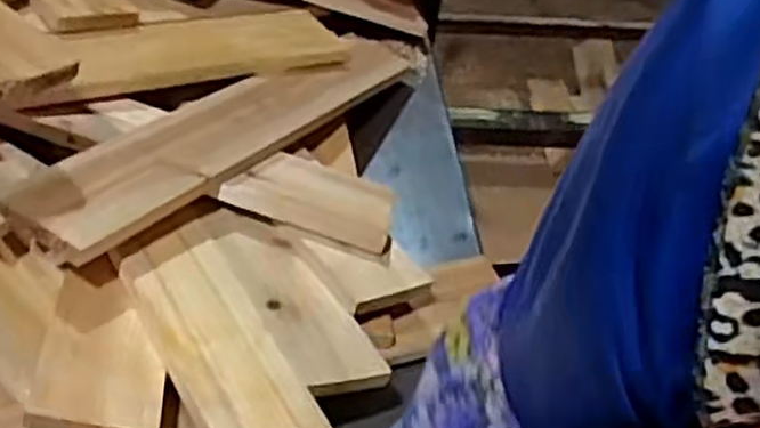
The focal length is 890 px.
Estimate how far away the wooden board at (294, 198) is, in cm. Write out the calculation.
Opposite edges: (221, 184), (391, 244)
Physical size ≈ 14.8 cm
Apparent size = √((391 - 221)² + (244 - 184)²) = 180 px
Distance = focal length · physical size / apparent size = 890 · 14.8 / 180 = 73.2 cm
